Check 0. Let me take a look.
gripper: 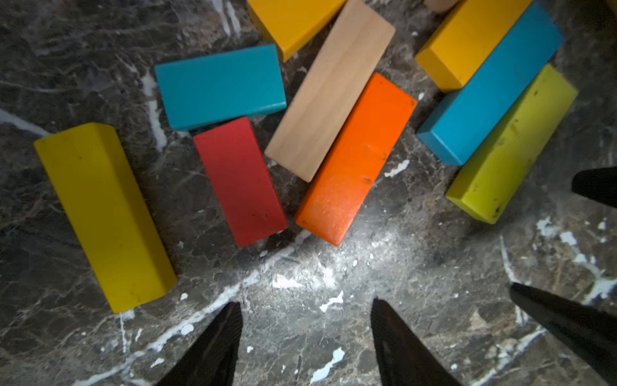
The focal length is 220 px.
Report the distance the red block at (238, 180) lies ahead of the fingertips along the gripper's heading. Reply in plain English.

Estimated 4.3 centimetres.

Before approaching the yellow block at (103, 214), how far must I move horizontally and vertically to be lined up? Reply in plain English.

Slide 10.1 centimetres left and 2.7 centimetres up.

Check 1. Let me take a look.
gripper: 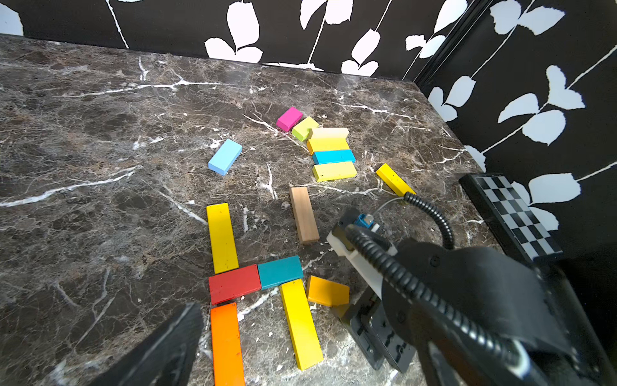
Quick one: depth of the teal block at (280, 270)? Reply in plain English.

Around 29.6 centimetres.

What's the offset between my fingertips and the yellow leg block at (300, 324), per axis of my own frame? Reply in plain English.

0.2 centimetres left, 17.8 centimetres down and 10.7 centimetres forward from the fingertips.

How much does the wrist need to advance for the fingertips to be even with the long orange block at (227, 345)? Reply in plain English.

Around 7.7 centimetres to go.

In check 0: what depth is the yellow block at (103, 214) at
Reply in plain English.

About 10.9 centimetres.

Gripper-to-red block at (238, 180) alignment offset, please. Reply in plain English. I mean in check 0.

The offset is 3.5 centimetres left and 3.9 centimetres up.

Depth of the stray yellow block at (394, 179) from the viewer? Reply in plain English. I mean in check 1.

46.5 centimetres.

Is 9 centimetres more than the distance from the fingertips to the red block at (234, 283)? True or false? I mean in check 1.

False

